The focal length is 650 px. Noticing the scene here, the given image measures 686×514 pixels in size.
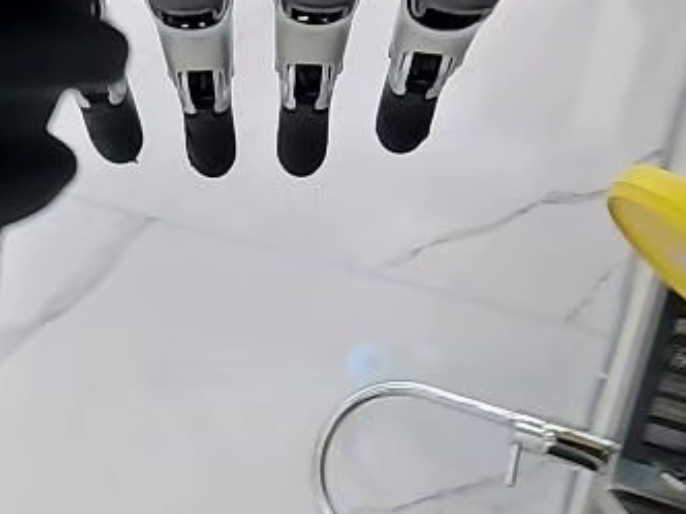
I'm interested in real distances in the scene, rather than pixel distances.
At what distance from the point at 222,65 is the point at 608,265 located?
826 millimetres

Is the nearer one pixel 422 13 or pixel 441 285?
pixel 422 13

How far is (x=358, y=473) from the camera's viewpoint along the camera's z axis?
0.92 m

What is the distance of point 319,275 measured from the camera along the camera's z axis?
0.95 metres

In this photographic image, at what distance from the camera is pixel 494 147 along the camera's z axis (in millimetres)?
928

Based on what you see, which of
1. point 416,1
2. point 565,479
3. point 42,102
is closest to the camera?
point 42,102

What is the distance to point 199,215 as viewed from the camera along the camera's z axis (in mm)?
980

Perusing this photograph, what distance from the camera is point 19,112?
61mm

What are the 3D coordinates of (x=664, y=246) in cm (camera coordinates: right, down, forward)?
(26.2, -0.8, 58.5)

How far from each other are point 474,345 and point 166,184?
20.16 inches

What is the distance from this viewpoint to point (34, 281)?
1003mm

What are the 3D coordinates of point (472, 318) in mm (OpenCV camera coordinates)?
(172, 84, 915)

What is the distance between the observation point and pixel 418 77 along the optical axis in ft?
0.52

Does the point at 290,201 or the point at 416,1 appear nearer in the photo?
the point at 416,1

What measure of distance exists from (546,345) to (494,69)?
0.38 metres

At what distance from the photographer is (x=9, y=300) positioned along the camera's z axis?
1.00m

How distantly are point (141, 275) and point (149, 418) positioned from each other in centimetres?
22.1

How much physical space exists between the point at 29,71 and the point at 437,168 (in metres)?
0.90

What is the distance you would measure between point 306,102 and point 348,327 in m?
0.79

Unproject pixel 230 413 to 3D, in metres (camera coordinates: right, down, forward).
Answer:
(-0.167, 0.235, 0.955)

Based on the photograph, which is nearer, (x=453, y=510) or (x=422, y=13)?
(x=422, y=13)

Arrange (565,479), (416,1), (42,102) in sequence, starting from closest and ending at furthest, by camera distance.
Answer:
1. (42,102)
2. (416,1)
3. (565,479)

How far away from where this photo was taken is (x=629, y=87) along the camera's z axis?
0.91 meters
